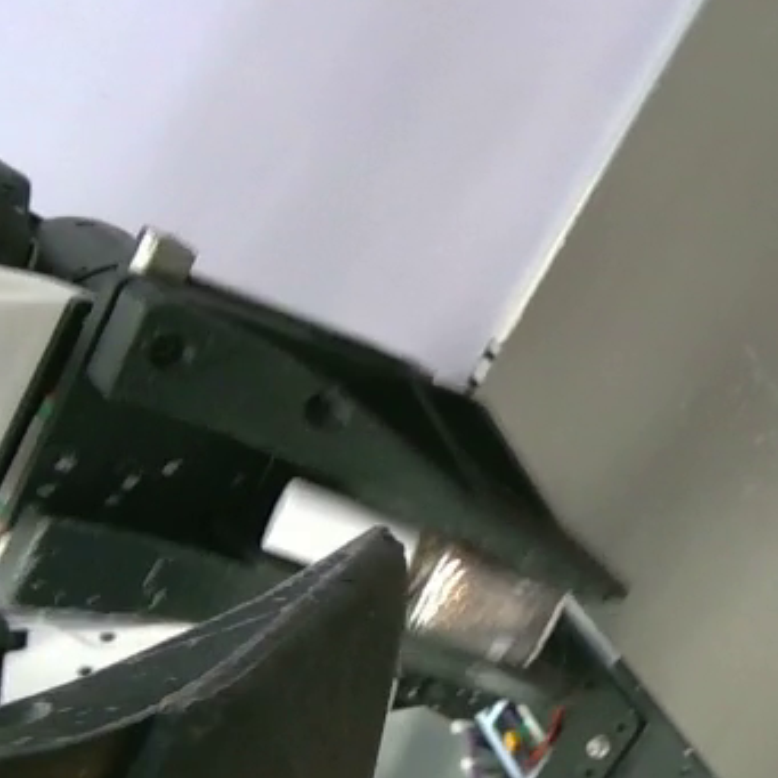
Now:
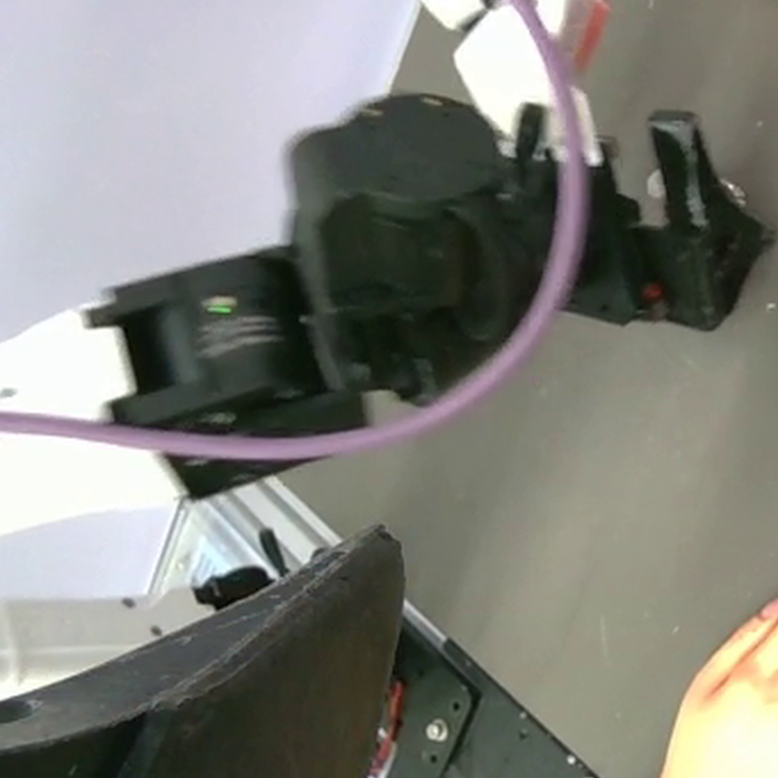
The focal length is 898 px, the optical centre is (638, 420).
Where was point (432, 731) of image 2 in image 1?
[592, 746]
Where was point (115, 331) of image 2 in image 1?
moved
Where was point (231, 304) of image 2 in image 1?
moved
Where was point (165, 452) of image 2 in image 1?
moved
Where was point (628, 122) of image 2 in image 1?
out of view
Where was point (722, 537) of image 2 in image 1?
out of view
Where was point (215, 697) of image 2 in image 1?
on the gripper
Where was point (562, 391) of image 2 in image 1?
out of view
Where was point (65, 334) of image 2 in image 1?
moved
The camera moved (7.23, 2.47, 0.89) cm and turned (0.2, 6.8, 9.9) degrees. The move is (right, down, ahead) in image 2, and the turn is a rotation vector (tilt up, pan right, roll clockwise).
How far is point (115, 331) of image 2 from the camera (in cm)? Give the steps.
In image 1: it moved, so can't triangulate
Depth by eye ≈ 30.9 cm
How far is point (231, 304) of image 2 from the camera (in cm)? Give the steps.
In image 1: it moved, so can't triangulate
Depth by eye ≈ 30.2 cm
